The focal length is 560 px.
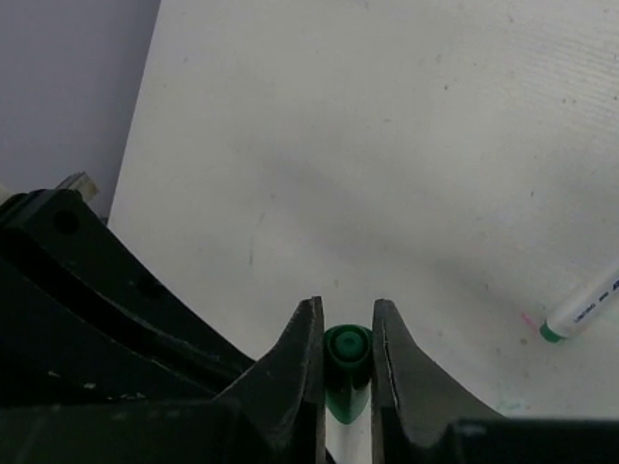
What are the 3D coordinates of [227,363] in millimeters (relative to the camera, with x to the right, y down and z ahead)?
(-25, 41, 177)

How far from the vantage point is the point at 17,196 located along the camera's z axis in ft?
0.61

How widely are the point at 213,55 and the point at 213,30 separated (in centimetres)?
2.3

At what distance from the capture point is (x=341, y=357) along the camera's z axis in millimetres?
126

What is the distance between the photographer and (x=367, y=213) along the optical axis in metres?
0.35

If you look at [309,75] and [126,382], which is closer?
[126,382]

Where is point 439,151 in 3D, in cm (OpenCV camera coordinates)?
(7.4, -4.6, 31.0)

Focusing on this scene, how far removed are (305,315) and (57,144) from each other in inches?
22.43

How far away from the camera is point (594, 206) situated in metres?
0.24

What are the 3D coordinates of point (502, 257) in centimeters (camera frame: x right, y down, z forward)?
(9.9, 1.3, 27.9)

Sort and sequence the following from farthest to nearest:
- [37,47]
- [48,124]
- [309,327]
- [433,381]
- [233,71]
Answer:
[48,124], [37,47], [233,71], [309,327], [433,381]

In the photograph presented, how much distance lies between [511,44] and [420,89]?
0.06m

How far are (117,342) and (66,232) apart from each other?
3.7 centimetres

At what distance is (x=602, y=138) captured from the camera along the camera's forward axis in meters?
0.24

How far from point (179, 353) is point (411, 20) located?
0.810 feet

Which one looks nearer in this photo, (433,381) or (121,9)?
(433,381)

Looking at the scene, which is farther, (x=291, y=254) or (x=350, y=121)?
(x=291, y=254)

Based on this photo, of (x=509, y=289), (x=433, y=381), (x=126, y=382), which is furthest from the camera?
(x=509, y=289)

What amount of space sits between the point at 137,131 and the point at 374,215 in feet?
1.16

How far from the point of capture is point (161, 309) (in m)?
0.18

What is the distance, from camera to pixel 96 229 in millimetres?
183

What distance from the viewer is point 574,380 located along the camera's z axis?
0.25 m

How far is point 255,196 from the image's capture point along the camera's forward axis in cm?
44.2
